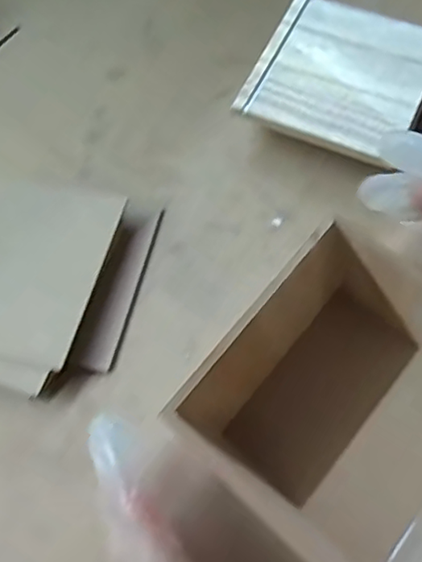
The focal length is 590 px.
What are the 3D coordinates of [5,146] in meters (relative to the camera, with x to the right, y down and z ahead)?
(-0.141, -0.096, 0.430)

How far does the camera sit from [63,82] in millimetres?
446

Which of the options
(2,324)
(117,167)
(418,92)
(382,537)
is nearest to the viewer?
(382,537)

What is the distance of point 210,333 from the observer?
368 millimetres

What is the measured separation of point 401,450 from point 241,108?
219 mm

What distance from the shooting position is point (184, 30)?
440mm

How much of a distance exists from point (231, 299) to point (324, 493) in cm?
11.9

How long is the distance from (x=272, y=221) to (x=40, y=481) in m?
0.19

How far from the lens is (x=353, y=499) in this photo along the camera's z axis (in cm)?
31.5

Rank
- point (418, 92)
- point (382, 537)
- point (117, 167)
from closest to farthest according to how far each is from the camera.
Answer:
point (382, 537), point (418, 92), point (117, 167)

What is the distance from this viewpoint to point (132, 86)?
43.7cm

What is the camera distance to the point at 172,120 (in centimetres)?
42.3

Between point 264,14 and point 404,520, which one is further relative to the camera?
point 264,14

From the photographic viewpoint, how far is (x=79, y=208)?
39.4cm

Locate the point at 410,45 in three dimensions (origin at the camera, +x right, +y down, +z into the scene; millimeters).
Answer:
(127, -151, 350)

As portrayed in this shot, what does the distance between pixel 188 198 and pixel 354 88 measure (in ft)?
0.43

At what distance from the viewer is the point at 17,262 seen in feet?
1.29

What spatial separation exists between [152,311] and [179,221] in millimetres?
60

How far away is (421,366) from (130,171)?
23.0cm

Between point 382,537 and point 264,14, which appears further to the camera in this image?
point 264,14

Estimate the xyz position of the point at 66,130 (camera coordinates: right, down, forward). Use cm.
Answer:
(-10.1, -10.8, 43.1)

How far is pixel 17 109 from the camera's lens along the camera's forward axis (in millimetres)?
438
